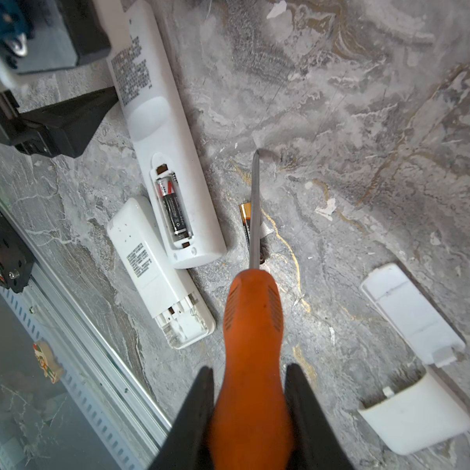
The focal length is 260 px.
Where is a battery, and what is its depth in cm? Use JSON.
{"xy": [167, 183], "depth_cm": 19.6}
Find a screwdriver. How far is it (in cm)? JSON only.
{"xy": [250, 433], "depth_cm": 6.2}
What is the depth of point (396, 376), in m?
0.17
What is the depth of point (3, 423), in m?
0.48
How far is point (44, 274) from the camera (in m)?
0.34
